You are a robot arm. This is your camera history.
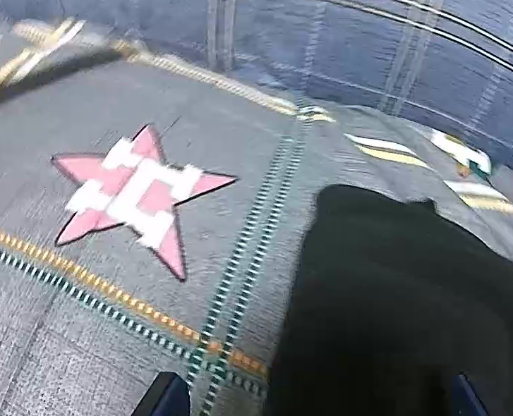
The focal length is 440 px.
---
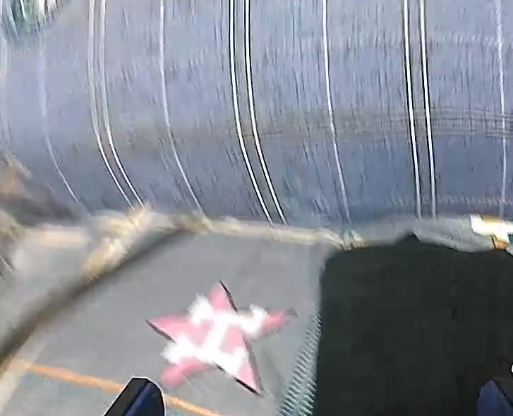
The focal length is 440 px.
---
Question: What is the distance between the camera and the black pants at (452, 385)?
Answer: about 176 millimetres

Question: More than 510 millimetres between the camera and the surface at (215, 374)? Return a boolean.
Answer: false

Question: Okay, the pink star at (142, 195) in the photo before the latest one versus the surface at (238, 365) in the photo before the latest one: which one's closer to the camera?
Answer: the surface at (238, 365) in the photo before the latest one

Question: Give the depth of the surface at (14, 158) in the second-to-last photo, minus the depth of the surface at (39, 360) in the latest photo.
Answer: -58 millimetres

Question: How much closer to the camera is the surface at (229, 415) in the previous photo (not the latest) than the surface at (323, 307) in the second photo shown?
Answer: 87 millimetres

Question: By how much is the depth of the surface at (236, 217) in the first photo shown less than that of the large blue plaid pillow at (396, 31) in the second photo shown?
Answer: 112 millimetres

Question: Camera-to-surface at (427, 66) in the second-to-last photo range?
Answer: about 335 millimetres

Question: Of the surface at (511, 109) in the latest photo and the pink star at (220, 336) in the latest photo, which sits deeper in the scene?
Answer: the surface at (511, 109) in the latest photo

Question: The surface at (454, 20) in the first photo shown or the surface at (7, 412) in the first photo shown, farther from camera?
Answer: the surface at (454, 20) in the first photo shown

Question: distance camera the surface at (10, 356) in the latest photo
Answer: about 301 millimetres

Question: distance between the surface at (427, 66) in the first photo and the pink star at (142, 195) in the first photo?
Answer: about 253 millimetres

